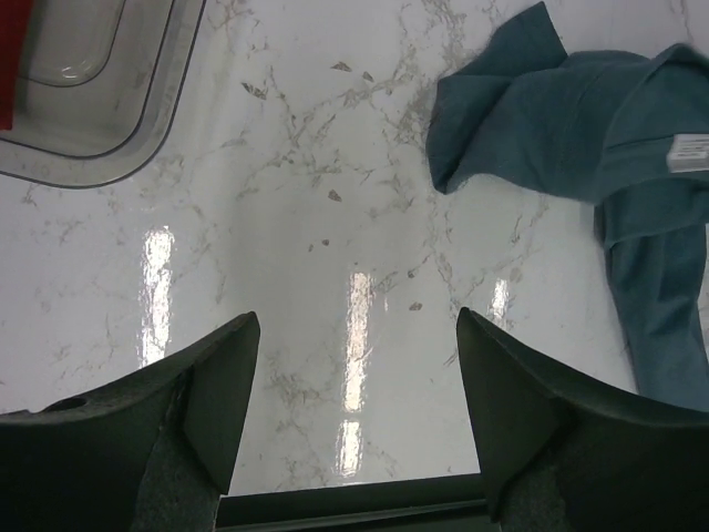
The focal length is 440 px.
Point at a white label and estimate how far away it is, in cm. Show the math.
Location: (688, 155)
Endpoints: (687, 134), (687, 171)
Span in pixels = 171 − 134 = 37 px
True span ≈ 2.6 cm
Depth = focal length × true span ÷ span in pixels = 440 × 2.6 ÷ 37 = 30.9 cm
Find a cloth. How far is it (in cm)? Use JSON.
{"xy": [579, 126], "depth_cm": 26.0}
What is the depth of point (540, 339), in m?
0.372
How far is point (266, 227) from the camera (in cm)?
29.9
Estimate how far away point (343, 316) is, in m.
0.320
